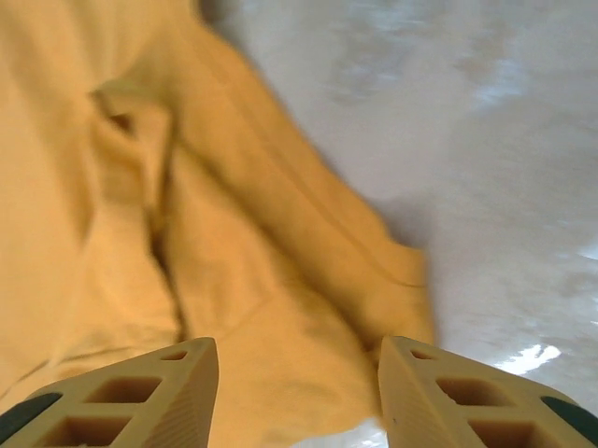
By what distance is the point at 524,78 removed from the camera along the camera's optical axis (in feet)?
0.43

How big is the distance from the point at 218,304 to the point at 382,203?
3.93 inches

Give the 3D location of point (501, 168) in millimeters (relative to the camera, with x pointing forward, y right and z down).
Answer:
(138, 77, -20)

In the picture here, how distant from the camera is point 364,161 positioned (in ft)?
0.53

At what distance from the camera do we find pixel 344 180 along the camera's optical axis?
165 millimetres

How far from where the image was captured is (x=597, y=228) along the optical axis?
128mm

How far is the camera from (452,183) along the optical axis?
146mm

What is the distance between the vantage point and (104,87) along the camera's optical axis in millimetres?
211

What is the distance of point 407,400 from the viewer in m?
0.07

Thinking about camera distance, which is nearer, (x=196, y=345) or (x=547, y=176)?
(x=196, y=345)

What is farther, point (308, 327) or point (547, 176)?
point (308, 327)

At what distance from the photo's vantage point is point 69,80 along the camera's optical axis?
0.24 metres

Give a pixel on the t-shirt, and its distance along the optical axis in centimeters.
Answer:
(244, 280), 18.6 centimeters

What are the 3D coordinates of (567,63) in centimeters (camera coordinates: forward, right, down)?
(12.5, 9.3, -5.4)

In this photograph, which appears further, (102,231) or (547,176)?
(102,231)

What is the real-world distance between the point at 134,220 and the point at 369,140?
13.1cm

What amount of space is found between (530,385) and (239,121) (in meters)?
0.16
